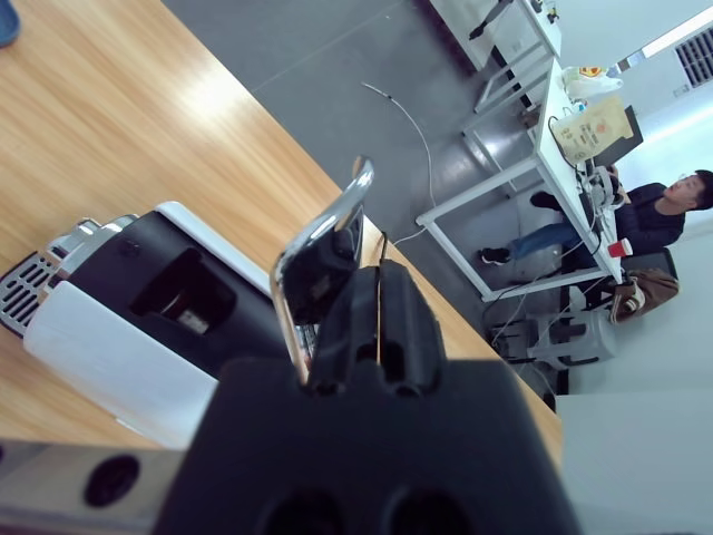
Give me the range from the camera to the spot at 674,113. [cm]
330.2 cm from the camera.
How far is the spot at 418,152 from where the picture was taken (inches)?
I'd estimate 85.8 in.
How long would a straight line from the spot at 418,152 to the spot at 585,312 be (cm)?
That's roughly 159.9 cm.
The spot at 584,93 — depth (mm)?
2052 mm, roughly.
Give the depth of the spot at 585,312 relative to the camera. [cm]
Maybe 230.0 cm.
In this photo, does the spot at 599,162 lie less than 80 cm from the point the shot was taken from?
No
